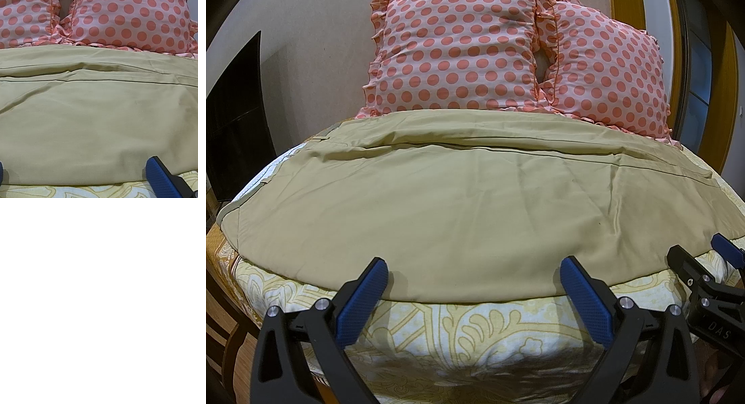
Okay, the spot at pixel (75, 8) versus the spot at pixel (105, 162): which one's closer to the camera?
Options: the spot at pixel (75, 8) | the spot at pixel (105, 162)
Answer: the spot at pixel (105, 162)
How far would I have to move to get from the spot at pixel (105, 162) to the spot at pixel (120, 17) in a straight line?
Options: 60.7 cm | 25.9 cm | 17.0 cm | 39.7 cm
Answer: 39.7 cm
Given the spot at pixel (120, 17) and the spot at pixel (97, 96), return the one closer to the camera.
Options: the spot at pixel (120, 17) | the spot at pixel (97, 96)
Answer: the spot at pixel (97, 96)
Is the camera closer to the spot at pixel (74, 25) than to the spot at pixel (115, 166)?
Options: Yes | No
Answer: No
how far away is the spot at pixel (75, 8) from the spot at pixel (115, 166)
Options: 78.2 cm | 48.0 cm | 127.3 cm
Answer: 48.0 cm
